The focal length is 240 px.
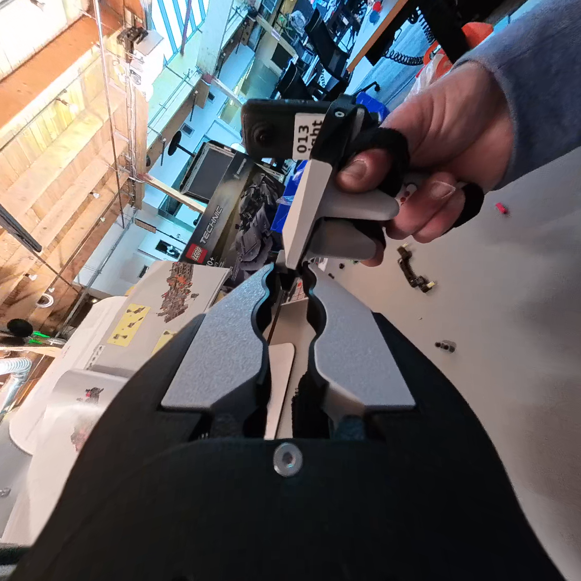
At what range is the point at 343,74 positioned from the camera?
2.667 metres

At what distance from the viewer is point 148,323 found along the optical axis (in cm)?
45.5

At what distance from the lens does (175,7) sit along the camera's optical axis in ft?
14.961

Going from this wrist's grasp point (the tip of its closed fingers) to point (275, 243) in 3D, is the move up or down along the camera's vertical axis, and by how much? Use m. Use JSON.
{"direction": "up", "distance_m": 0.120}

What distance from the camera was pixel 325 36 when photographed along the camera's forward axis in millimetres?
2550

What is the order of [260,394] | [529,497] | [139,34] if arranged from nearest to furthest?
[260,394], [529,497], [139,34]

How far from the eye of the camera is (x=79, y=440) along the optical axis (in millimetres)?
358

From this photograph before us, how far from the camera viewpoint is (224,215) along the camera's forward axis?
2.086 ft

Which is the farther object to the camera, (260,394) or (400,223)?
(400,223)

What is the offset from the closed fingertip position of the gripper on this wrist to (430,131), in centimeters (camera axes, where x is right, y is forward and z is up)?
(8.9, 0.3, 8.6)

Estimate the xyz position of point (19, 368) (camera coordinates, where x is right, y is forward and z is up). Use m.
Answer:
(-5.032, 4.532, -1.443)

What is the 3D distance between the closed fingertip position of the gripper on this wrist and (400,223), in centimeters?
8.8

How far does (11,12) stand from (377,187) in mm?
4571

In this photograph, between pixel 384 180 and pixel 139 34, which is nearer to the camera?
pixel 384 180

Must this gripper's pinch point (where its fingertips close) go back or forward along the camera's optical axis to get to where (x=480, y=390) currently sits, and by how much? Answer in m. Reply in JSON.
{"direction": "forward", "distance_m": 0.056}

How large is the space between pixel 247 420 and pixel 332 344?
388mm

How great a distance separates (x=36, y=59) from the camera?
113.44 inches

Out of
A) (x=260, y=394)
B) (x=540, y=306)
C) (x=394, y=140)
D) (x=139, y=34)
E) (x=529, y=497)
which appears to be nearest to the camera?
(x=260, y=394)

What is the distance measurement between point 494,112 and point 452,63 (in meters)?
1.589

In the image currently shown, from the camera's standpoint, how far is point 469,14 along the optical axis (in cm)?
156.6

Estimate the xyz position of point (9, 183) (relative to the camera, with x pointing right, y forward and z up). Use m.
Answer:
(-4.001, 3.474, 1.520)

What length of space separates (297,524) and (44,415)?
53.9cm

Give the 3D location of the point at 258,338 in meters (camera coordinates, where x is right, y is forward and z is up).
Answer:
(-0.011, 0.083, -0.016)

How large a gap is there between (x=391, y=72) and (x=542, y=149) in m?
3.555

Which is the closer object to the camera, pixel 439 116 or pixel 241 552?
pixel 241 552

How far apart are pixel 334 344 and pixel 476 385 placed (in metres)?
0.207

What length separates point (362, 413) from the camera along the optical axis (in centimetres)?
6.2
